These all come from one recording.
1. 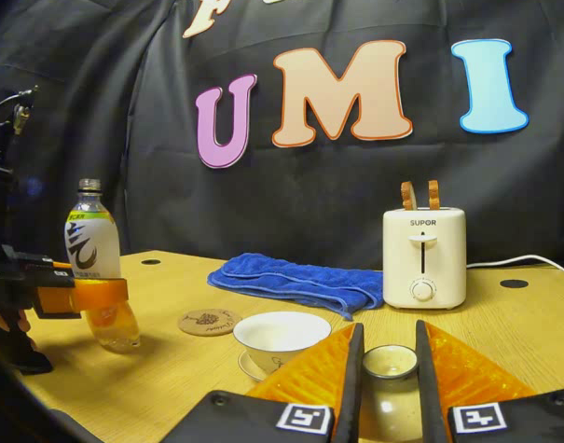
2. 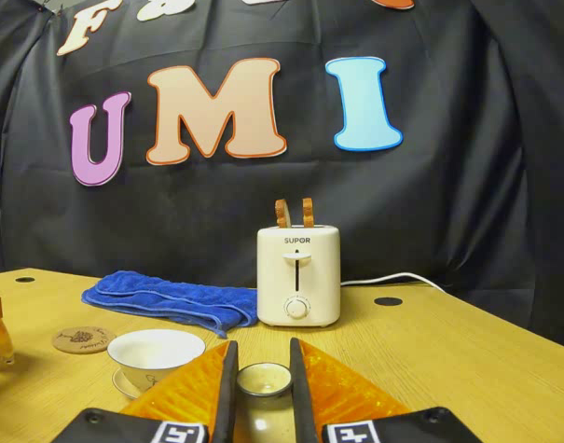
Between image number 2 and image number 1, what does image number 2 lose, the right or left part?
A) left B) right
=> A
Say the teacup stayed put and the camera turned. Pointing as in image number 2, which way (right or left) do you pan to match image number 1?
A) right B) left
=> B
